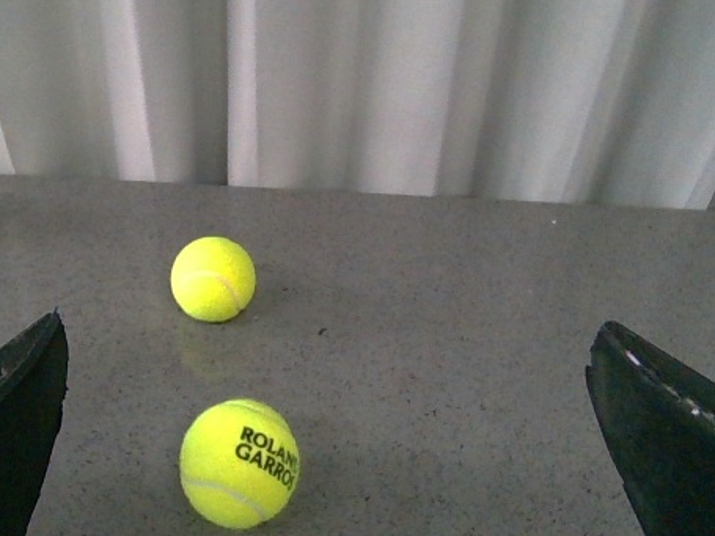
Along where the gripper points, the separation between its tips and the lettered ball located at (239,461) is 0.140 m.
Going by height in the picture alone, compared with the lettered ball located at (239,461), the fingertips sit higher.
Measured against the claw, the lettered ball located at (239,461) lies left.
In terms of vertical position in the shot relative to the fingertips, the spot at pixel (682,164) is further up.
